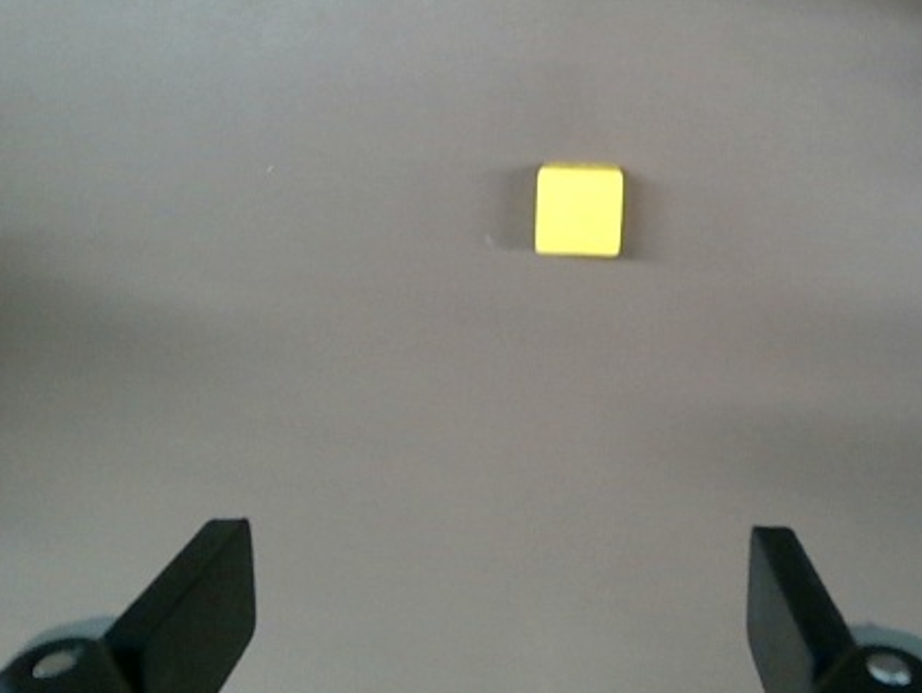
the yellow block seen at (575,193) real width (cm) ... 5
depth to the yellow block seen at (575,193) (cm) ... 50
